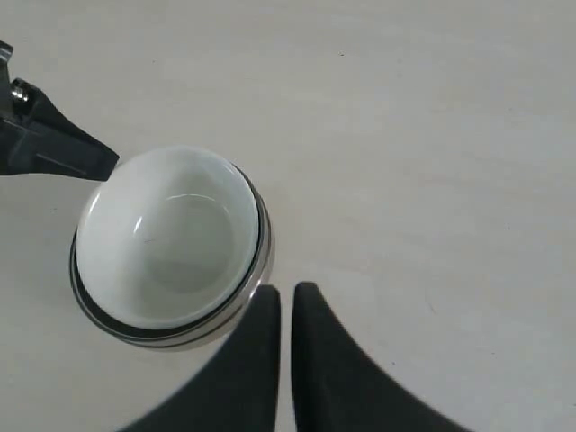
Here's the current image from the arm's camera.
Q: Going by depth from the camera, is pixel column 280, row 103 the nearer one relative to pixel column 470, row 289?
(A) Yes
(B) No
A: B
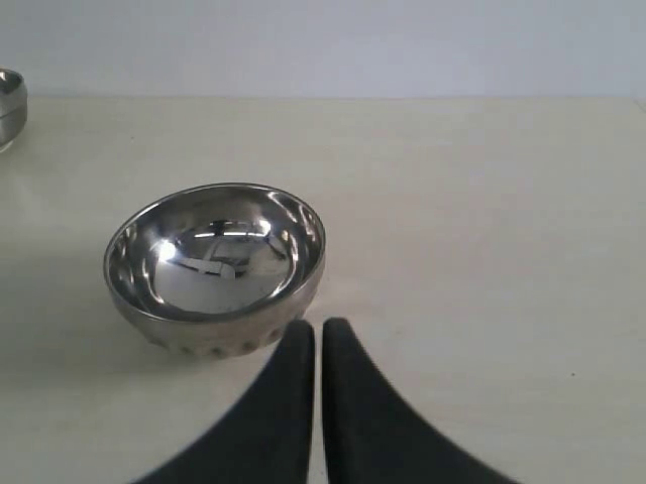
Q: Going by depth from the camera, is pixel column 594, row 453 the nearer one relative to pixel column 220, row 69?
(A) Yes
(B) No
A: A
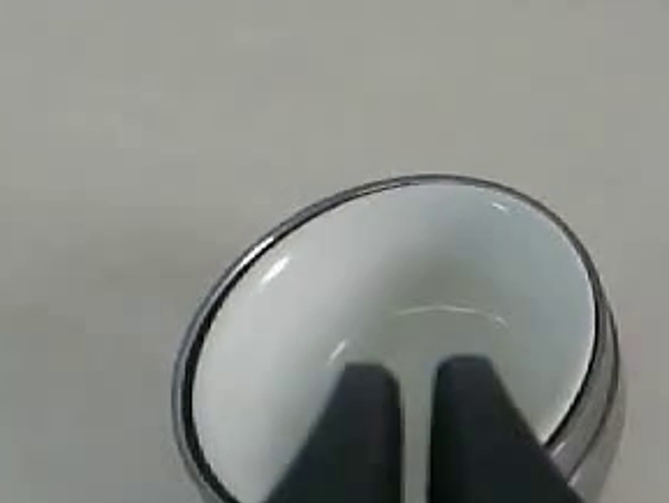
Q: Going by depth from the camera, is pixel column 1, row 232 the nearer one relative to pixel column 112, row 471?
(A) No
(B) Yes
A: A
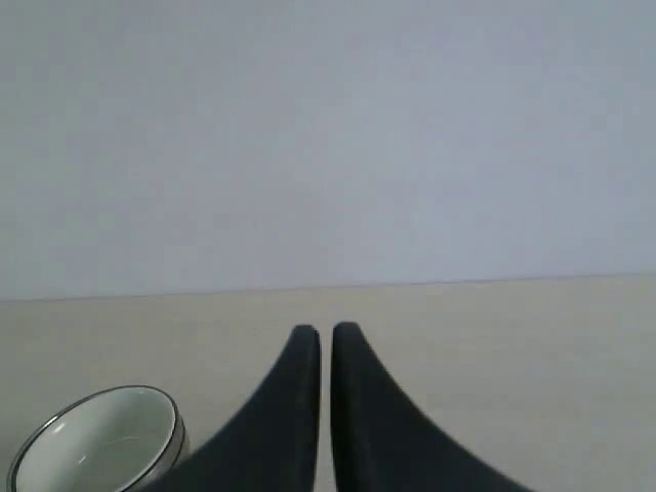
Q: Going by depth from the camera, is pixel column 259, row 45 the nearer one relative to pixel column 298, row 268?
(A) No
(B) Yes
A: B
